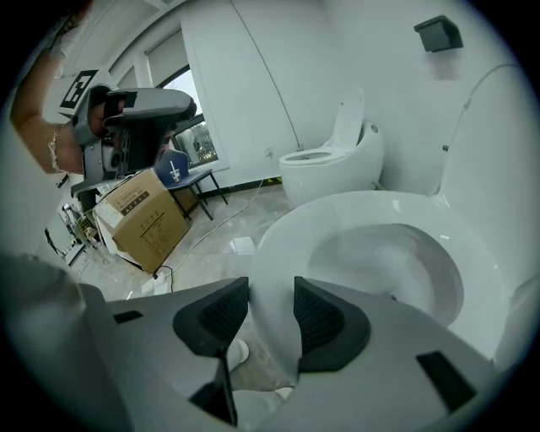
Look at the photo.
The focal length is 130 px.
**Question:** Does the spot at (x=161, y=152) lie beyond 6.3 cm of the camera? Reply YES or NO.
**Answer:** YES

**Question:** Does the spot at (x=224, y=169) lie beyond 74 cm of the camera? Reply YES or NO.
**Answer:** YES

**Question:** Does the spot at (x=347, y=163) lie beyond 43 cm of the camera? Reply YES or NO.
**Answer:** YES

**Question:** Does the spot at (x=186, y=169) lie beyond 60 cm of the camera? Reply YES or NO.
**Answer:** YES

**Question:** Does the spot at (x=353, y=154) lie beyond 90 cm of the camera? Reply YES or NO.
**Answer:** NO

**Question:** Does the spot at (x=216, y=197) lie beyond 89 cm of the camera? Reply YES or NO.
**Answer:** YES

